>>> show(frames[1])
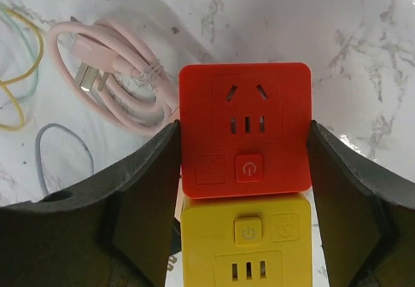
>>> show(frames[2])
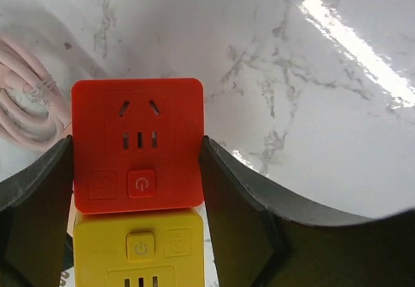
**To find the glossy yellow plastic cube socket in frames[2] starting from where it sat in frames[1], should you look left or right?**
Left

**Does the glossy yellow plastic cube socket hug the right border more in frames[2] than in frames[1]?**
No

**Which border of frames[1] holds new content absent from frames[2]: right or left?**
Left

